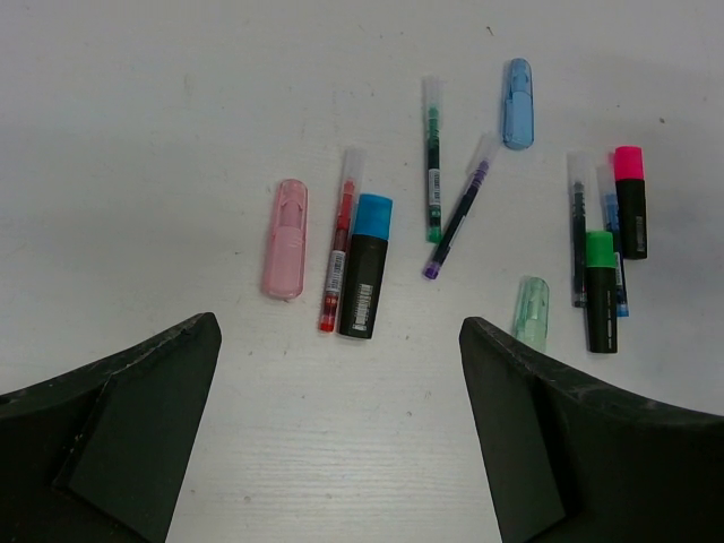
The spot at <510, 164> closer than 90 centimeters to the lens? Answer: Yep.
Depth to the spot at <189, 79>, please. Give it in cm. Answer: About 31.8 centimeters.
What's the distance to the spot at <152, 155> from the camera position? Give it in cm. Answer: About 30.2 centimeters.
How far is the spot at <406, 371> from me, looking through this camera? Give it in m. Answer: About 0.329 meters.
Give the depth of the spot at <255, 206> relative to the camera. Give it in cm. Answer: About 31.6 centimeters.
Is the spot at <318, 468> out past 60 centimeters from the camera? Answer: Nope.
